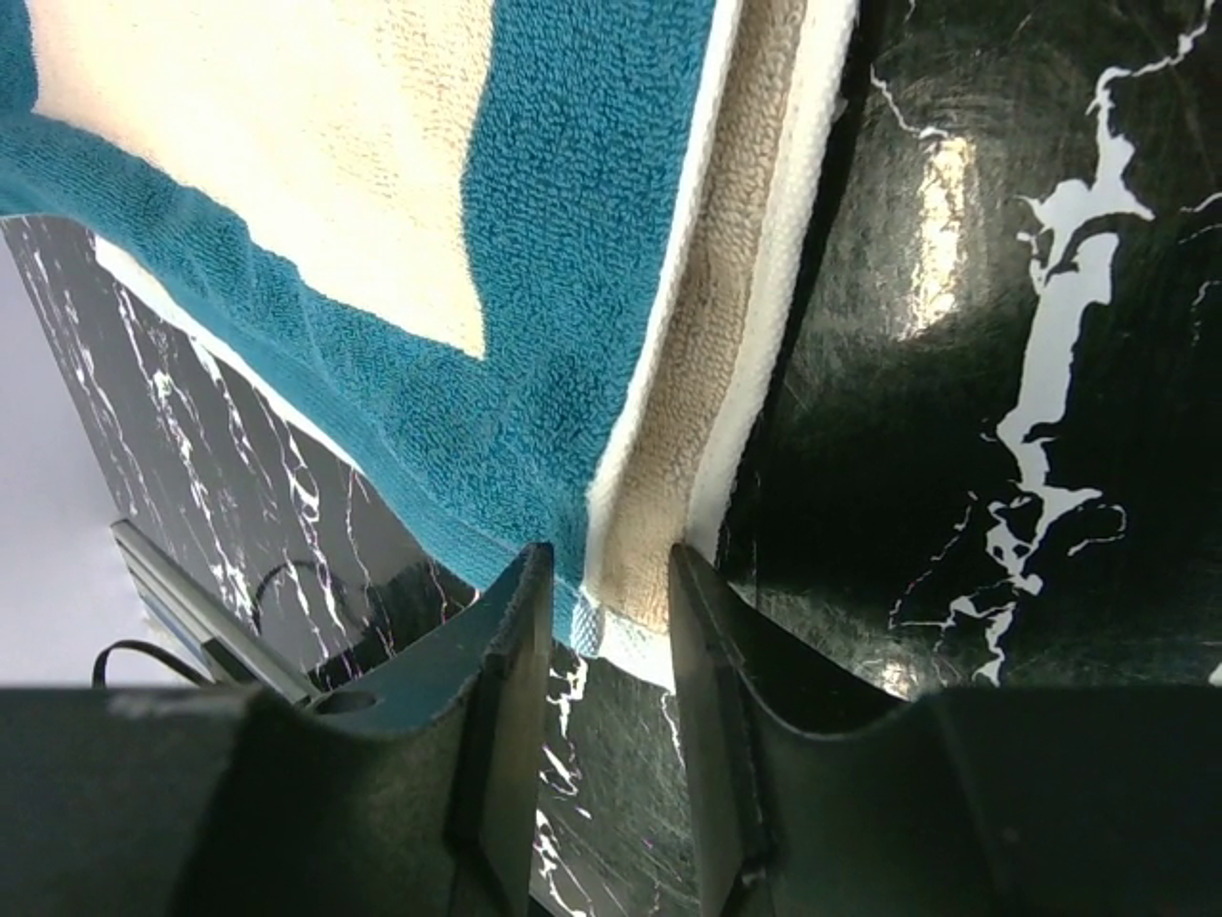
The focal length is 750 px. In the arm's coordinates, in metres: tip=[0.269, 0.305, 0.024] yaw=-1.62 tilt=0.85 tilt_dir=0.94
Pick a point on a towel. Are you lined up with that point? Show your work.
Towel: pixel (472, 228)
Going straight down, the gripper lands at: (617, 559)
Gap right in the image ≈ -0.033 m
Gap up in the image ≈ 0.062 m
Image right, in the arm's axes = (cos(yaw), sin(yaw)) = (cos(-1.62), sin(-1.62)) = (-0.049, -0.999)
Image up, in the arm's axes = (-sin(yaw), cos(yaw)) = (0.999, -0.049)
Move = gap right × image right + gap up × image up = -0.033 × (-0.049, -0.999) + 0.062 × (0.999, -0.049) = (0.064, 0.030) m
Goal = tip + move = (0.269, 0.305) + (0.064, 0.030) = (0.333, 0.335) m
Length of the move = √(0.064² + 0.030²) = 0.071 m
Lined up (within 0.02 m)? 0.071 ≥ 0.02, so no
